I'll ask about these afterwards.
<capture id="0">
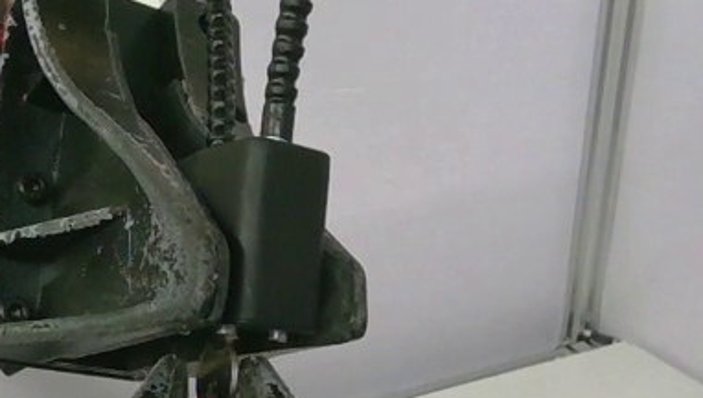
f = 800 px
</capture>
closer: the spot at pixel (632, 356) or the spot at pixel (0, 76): The spot at pixel (0, 76)
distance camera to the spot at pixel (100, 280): 0.145 m
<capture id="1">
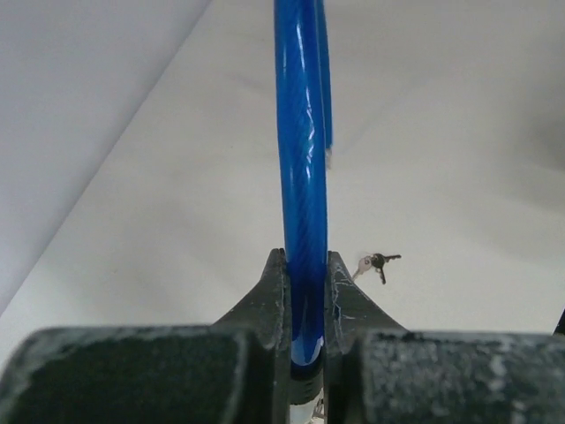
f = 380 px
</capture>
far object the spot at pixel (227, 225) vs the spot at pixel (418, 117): The spot at pixel (227, 225)
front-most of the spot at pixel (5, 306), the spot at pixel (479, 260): The spot at pixel (479, 260)
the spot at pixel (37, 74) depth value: 0.587 m
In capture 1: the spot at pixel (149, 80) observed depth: 0.713 m
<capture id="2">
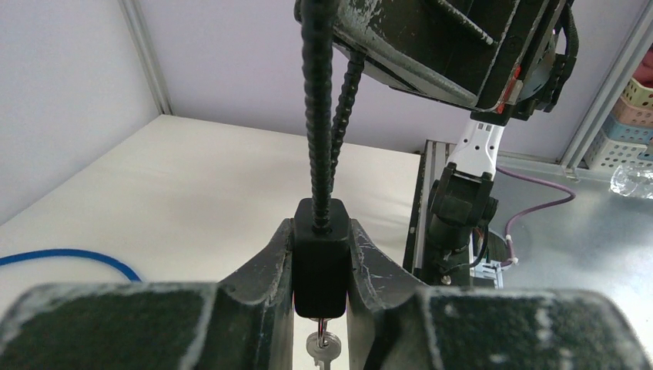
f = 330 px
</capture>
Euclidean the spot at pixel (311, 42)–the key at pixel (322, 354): 0.121 m
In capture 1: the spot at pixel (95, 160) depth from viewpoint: 0.696 m
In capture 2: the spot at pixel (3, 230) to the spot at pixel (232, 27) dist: 0.592 m
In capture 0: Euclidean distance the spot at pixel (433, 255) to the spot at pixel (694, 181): 0.272 m
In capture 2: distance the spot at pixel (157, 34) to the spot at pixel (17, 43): 0.287 m
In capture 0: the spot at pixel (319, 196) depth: 0.130 m
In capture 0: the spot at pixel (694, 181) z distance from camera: 0.888 m
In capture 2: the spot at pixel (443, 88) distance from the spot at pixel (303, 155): 0.652 m
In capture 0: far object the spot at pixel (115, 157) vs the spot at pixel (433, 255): The spot at pixel (433, 255)
